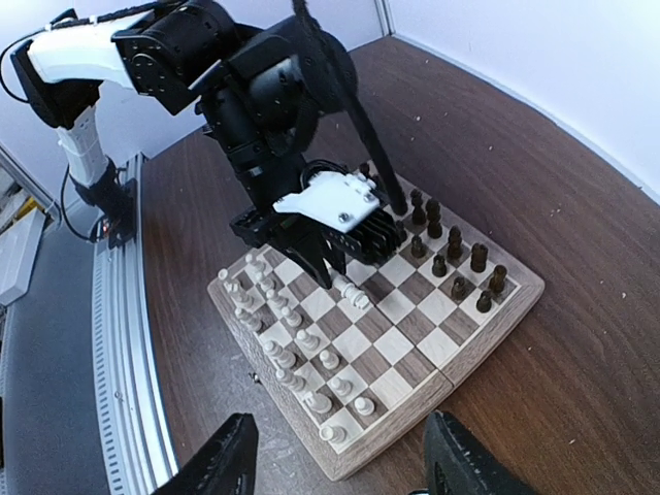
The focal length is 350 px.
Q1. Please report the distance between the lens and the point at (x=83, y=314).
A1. Somewhere near 0.508 m.

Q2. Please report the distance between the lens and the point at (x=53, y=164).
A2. Somewhere near 0.655 m.

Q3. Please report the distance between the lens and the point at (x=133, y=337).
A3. Somewhere near 0.449 m.

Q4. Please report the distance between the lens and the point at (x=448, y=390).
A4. Somewhere near 0.287 m.

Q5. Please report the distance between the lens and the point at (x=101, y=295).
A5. Somewhere near 0.519 m.

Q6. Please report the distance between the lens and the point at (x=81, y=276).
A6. Somewhere near 0.567 m.

